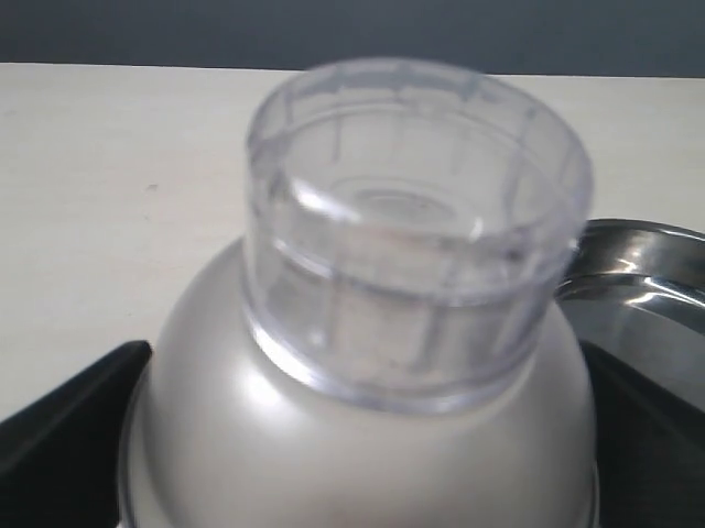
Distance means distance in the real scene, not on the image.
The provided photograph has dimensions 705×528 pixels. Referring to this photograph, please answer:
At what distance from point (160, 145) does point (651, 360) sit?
359 millimetres

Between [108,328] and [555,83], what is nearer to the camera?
[108,328]

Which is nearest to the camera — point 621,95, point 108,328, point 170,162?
point 108,328

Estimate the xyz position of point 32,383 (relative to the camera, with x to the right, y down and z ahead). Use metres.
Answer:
(-0.154, 0.070, 0.265)

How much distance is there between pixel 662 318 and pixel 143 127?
1.275 ft

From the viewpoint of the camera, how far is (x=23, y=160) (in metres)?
0.389

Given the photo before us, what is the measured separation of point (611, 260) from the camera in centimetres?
33.5

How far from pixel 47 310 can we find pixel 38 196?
104 mm

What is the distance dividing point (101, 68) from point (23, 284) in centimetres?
26.3

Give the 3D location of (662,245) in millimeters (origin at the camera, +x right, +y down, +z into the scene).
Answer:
(184, 4, 323)

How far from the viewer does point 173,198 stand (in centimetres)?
37.4

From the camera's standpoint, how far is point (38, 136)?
41.1cm

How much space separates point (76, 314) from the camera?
0.297 meters

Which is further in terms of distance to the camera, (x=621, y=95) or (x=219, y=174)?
(x=621, y=95)

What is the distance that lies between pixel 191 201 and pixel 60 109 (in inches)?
6.35

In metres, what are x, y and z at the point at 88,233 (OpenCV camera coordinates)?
(-0.164, -0.004, 0.342)

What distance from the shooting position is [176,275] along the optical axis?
1.065 ft

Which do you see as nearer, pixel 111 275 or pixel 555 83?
pixel 111 275

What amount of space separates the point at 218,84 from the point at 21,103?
15.8 cm

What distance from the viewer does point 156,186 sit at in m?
0.382

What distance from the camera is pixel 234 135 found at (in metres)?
0.437

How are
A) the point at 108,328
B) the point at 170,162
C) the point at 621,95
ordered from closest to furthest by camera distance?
the point at 108,328, the point at 170,162, the point at 621,95

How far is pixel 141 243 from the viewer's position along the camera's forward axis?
340mm
